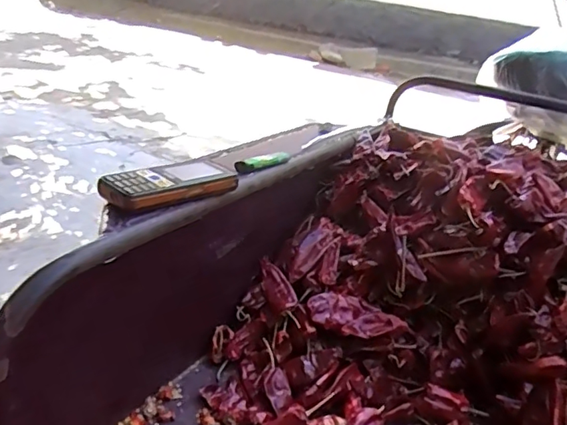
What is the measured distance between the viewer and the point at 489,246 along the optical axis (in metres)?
0.626

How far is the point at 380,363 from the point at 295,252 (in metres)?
0.179

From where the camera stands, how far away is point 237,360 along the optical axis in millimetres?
629

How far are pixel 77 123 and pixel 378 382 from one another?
2.442 meters

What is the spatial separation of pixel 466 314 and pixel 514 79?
18.59 inches

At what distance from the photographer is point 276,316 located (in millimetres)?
661

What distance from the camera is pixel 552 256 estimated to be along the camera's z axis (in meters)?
0.594

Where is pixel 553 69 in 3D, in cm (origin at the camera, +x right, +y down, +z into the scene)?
(43.2, -22.8, 84.1)

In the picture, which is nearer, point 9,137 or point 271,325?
point 271,325

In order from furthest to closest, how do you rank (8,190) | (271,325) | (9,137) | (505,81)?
(9,137) > (8,190) > (505,81) > (271,325)

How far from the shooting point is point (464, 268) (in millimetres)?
642

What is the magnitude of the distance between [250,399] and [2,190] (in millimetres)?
1697

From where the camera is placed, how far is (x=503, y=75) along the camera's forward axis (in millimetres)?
911

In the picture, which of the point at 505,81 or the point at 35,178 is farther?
the point at 35,178

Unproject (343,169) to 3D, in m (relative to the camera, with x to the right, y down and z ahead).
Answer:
(0.090, -0.065, 0.790)

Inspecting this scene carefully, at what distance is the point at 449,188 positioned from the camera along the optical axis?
675mm

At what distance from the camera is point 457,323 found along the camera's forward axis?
637mm

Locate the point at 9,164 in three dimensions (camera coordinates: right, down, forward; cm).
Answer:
(-109.9, -19.5, 211.4)

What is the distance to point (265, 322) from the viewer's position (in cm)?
64.3

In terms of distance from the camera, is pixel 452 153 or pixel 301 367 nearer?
pixel 301 367

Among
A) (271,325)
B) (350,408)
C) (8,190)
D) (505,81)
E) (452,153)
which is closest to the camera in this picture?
(350,408)

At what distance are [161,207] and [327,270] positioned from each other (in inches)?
10.69

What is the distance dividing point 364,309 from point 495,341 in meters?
0.153
